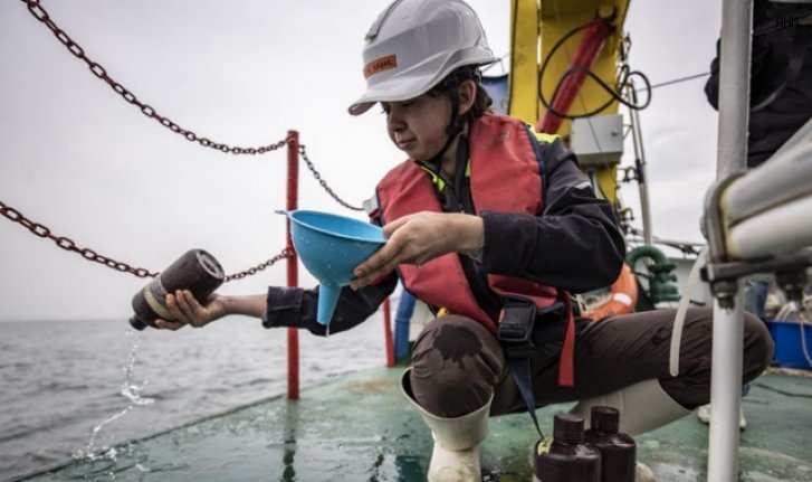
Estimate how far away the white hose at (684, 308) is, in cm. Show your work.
Endpoints: (703, 246), (671, 375)
True size ≈ 23.5 cm
Size in pixels = √((703 − 671)² + (375 − 246)²) = 133 px
Focal length ≈ 470 px
Distance from the camera = focal length × true size / size in pixels = 470 × 23.5 / 133 = 83.0 cm
